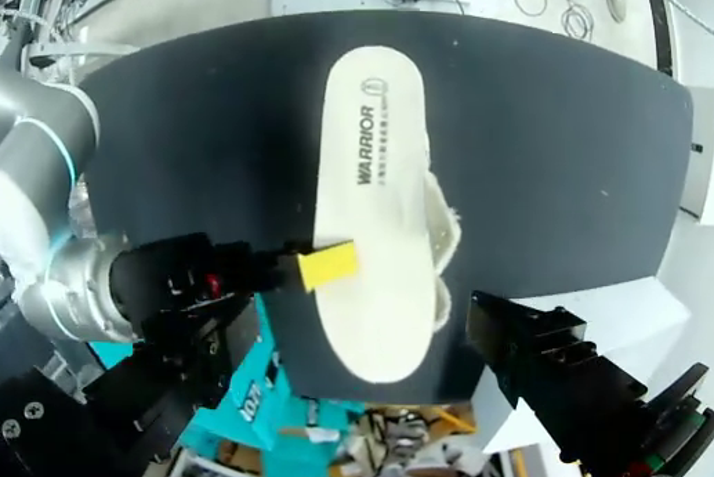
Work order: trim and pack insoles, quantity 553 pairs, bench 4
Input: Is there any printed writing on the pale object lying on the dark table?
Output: Yes, there is.
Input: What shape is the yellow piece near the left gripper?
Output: It looks like a small, roughly rectangular block.
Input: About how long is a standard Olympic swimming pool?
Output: An Olympic swimming pool is 50 metres long.
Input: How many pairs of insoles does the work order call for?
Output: The work order calls for 553 pairs.
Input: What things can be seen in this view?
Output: A cream insole, a dark table, a robot arm, black grippers, a yellow piece, teal boxes and cables
Input: What width must the gripper clear to close on the insole at column 374, row 190 in inches? Leave out the unit.
Output: 2.8
